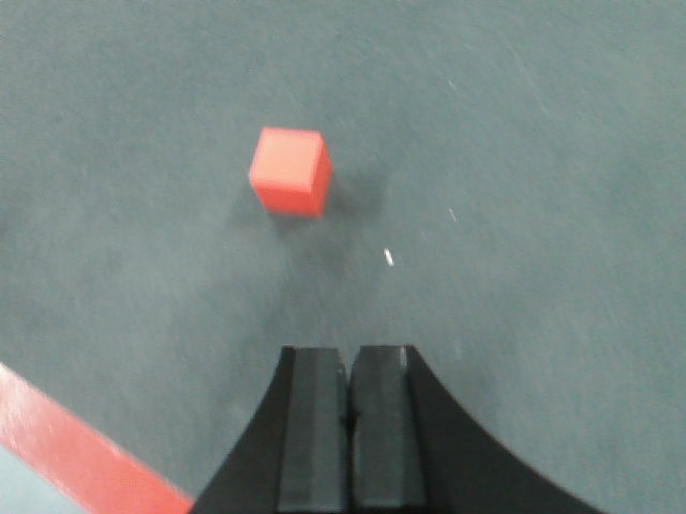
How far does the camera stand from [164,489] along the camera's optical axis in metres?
0.26

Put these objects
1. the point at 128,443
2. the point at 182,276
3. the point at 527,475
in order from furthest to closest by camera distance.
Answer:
the point at 182,276 > the point at 128,443 > the point at 527,475

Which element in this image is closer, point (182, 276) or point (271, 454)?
point (271, 454)

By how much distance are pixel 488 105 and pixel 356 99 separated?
0.08 metres

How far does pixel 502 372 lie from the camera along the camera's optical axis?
0.26m

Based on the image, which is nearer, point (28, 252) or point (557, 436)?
point (557, 436)

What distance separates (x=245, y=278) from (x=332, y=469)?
0.23 metres

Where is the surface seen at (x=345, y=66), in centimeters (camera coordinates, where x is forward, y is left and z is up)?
(36.0, -0.1, 11.6)

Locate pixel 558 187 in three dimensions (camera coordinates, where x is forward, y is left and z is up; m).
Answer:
(0.302, -0.122, 0.028)

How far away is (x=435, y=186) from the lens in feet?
1.02

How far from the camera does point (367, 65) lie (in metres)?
0.36

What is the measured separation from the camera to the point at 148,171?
13.41 inches

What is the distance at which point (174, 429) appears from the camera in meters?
0.27

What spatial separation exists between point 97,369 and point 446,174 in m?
0.22

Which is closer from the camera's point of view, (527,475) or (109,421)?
(527,475)

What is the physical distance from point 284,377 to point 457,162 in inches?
9.41

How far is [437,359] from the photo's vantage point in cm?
26.8

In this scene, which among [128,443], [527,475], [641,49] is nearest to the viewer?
[527,475]

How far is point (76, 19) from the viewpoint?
411 mm

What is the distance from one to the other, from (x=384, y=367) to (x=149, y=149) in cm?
29.0

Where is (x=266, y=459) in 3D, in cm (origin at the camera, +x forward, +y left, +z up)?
(8.1, 1.2, -3.4)

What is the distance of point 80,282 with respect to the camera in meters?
0.31

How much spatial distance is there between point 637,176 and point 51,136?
14.50 inches
